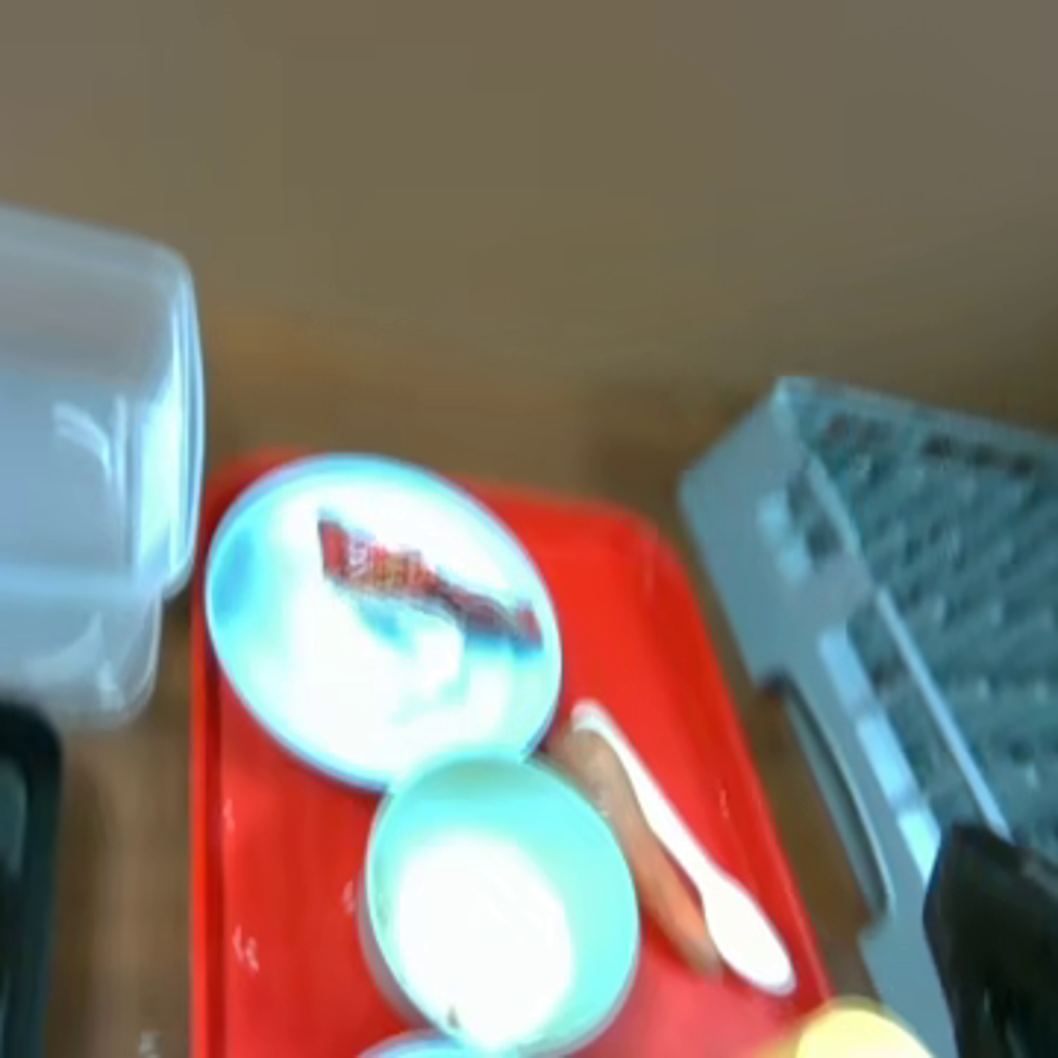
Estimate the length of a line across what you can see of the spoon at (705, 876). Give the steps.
Actual size ≈ 16.2 cm
Endpoints: (592, 701), (780, 992)
Size in pixels = √((780 − 592)² + (992 − 701)²) = 346 px
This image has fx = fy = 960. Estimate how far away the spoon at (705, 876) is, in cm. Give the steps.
Depth = focal length × actual size / size in pixels = 960 × 16.2 / 346 = 44.9 cm
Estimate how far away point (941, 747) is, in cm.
47.7
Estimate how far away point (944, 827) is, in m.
0.471
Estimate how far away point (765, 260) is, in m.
0.624
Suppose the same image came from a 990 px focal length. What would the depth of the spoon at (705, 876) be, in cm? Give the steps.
Depth = focal length × actual size / size in pixels = 990 × 16.2 / 346 = 46.4 cm
